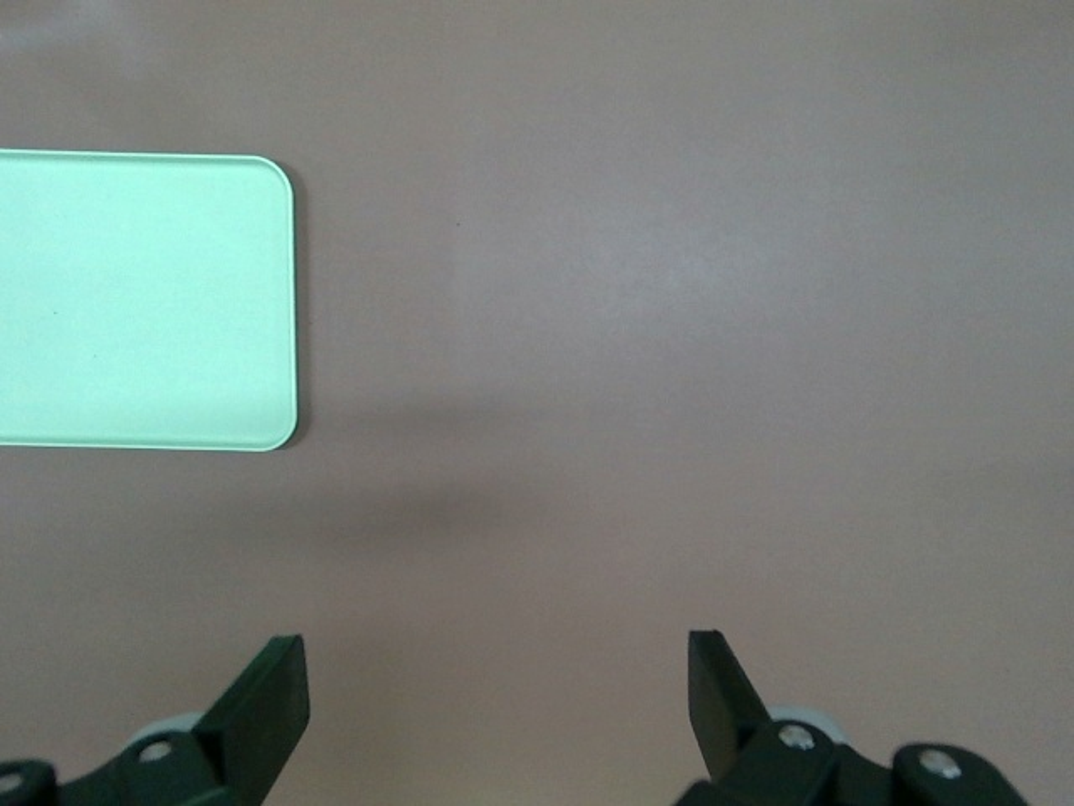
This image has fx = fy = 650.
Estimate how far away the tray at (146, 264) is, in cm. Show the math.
True size: about 26.6 cm
Edges: (148, 155), (148, 447)
Size in pixels = 447 - 155 = 292 px
Depth = focal length * true size / size in pixels = 650 * 26.6 / 292 = 59.2 cm
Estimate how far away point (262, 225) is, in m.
0.583
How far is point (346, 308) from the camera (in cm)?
59.5
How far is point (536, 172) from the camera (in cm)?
58.0
